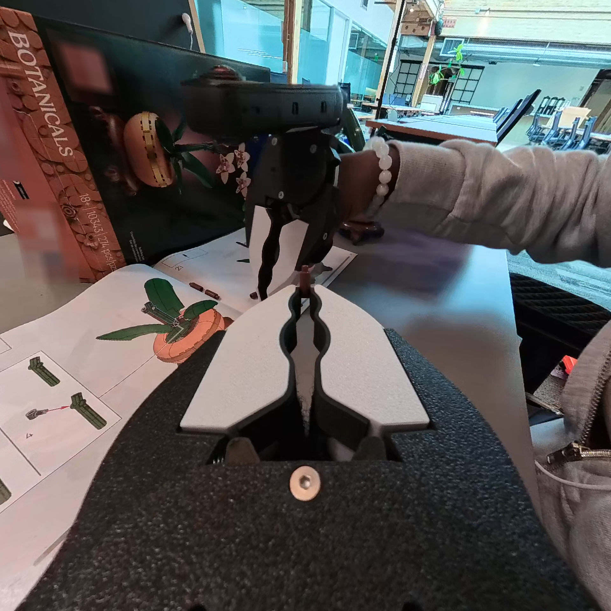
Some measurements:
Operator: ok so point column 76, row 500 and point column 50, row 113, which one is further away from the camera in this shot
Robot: point column 50, row 113
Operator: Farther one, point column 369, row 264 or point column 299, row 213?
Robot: point column 369, row 264
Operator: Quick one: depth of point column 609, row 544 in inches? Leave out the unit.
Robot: 5.6
